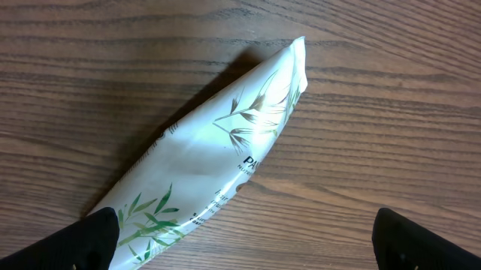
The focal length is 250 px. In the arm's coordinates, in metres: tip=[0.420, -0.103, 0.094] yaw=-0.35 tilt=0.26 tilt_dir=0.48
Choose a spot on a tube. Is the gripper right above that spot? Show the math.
Tube: pixel (192, 169)
Where the gripper would land: (224, 170)
Error right in the image: about -0.019 m
Error up in the image: about -0.001 m
Image right, in the arm's axes = (cos(yaw), sin(yaw)) = (cos(-0.35), sin(-0.35)) = (0.939, -0.343)
Image up, in the arm's axes = (-sin(yaw), cos(yaw)) = (0.343, 0.939)
Move = error right * image right + error up * image up = -0.019 * (0.939, -0.343) + (-0.001) * (0.343, 0.939) = (-0.018, 0.006) m
New position = tip + move = (0.420, -0.103) + (-0.018, 0.006) = (0.402, -0.097) m
Length of the move = sqrt((-0.018)^2 + 0.006^2) = 0.019 m
Lined up (within 0.02 m)? 0.019 < 0.02, so yes
